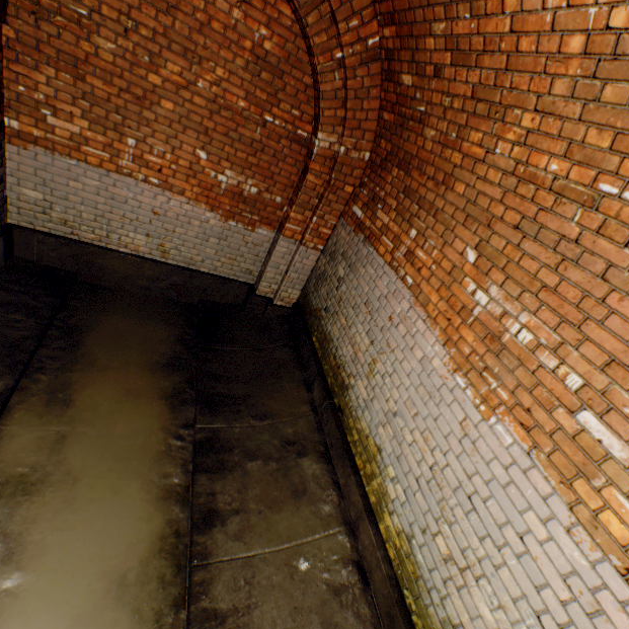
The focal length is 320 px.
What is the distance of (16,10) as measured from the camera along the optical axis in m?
2.98

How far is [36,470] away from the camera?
9.02 ft

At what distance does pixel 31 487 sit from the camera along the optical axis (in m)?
2.65

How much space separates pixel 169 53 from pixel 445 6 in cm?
277

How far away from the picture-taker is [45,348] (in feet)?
11.8

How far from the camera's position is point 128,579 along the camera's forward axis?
2479 mm

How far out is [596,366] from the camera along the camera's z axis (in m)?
1.71

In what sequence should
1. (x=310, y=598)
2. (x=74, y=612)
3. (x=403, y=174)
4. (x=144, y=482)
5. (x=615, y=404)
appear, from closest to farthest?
(x=615, y=404)
(x=74, y=612)
(x=310, y=598)
(x=144, y=482)
(x=403, y=174)

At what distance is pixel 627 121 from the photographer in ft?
4.88

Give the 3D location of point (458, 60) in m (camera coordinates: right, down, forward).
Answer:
(1.08, -1.91, 2.40)

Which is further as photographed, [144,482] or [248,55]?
[248,55]

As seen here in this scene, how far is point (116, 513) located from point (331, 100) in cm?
470

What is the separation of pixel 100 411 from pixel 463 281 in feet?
12.1

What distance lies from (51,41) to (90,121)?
2.26 feet

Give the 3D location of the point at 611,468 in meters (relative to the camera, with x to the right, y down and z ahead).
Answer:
(1.47, 0.76, 1.61)

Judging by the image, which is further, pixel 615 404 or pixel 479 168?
pixel 479 168

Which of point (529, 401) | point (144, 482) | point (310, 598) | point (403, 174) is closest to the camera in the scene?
point (529, 401)

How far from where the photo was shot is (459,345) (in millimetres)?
2518

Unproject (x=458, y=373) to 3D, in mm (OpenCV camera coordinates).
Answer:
(1106, 450, 2489)

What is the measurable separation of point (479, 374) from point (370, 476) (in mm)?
1542

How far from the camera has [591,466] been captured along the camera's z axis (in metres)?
1.68

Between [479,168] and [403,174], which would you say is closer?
[479,168]

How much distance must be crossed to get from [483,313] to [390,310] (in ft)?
3.50
